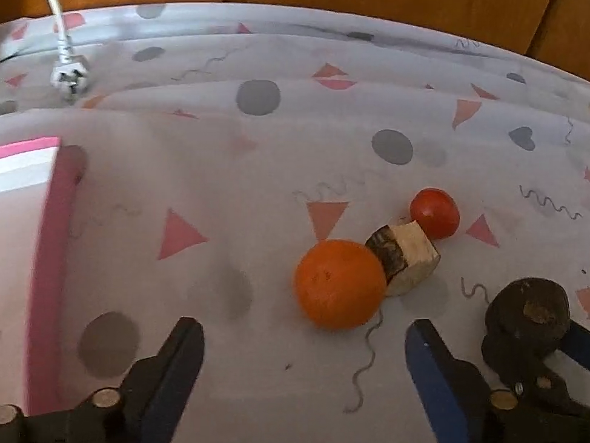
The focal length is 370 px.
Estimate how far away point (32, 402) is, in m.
0.093
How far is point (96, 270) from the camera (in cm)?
15.9
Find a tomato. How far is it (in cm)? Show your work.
Location: (435, 213)
Opposite edges: (416, 193), (455, 233)
Size in the image = √((455 - 416)² + (233 - 193)²) = 56 px
Physical size ≈ 3.2 cm
Distance = focal length · physical size / size in the image = 370 · 3.2 / 56 = 21.1 cm
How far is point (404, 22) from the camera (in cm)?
36.9
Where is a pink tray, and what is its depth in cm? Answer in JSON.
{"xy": [49, 263], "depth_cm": 13.9}
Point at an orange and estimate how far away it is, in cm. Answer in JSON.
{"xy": [340, 284], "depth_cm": 14.8}
